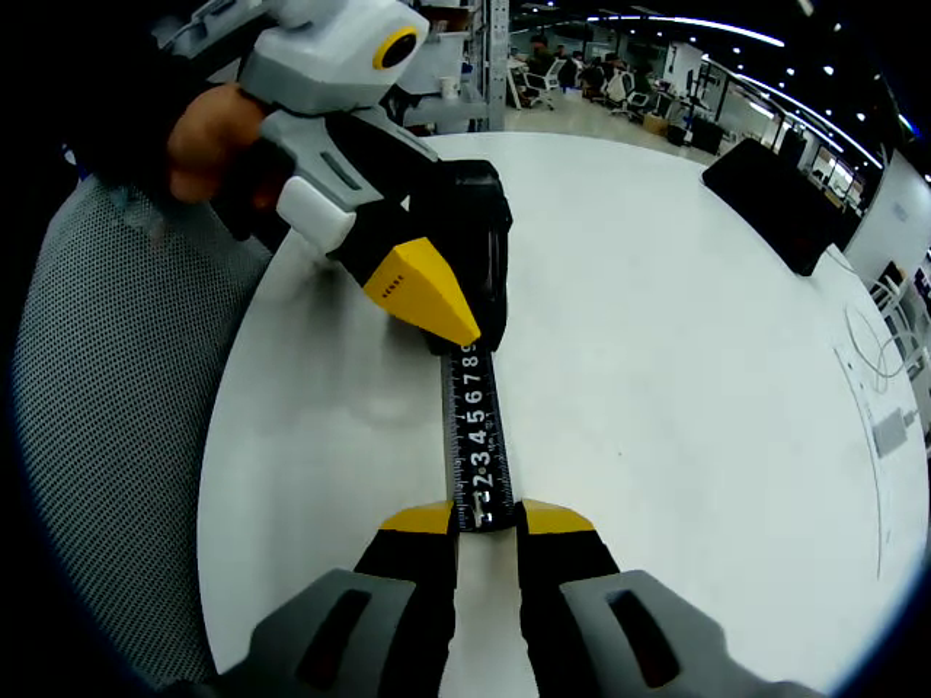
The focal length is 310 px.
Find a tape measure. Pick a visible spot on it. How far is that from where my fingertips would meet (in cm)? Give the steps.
Where the fingertips would meet: at (487, 498), depth ≈ 12.5 cm
Tape measure: at (483, 498), depth ≈ 11.4 cm
Forward = object depth - fingertip depth = 11.4 - 12.5 = -1.1 cm
Right of the fingertips ≈ -0.2 cm
Down from the fingertips ≈ -0.6 cm
Total distance = sqrt(forward^2 + right^2 + down^2) = sqrt((-1.1)^2 + (-0.2)^2 + (-0.6)^2) = 1.3 cm
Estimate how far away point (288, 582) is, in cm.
9.9
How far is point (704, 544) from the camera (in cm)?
10.5
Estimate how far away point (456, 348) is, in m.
0.156
